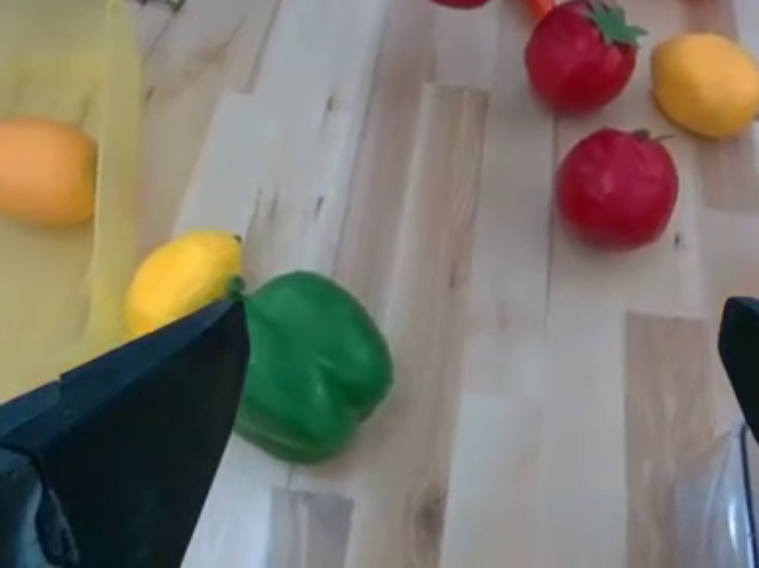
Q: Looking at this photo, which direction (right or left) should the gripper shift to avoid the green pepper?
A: right
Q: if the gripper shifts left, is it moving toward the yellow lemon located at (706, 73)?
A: no
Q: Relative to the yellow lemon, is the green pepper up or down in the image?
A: down
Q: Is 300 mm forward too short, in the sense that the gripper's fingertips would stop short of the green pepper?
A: no
